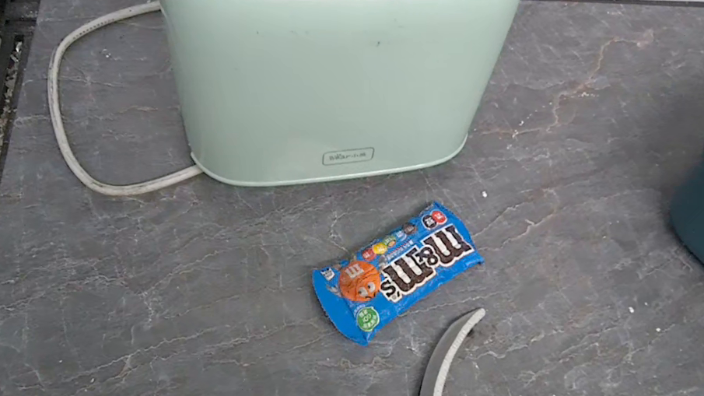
What distance is the candy pack from the camera at, in cm? Roughly is fine.
approximately 39 centimetres

Give me the width of the candy pack, please. I need it in cm. Roughly is fine.
approximately 5 centimetres

